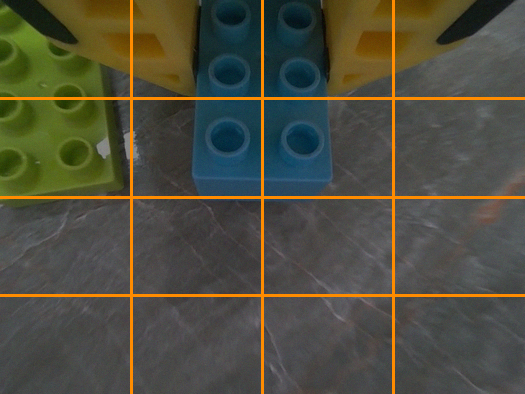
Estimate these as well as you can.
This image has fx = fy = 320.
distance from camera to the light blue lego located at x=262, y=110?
77 mm.

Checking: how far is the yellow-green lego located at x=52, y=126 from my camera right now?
87 mm.

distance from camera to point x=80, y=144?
86 mm.

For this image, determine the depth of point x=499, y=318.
103 mm.

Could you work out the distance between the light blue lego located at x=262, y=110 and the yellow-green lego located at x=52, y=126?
58 mm.

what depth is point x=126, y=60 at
70 mm.

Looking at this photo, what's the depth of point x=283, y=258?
98 mm.

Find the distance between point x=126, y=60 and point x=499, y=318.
131 mm.

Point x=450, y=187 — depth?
110 mm.

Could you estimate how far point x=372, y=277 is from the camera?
100 mm.

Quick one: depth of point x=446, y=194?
109 mm.

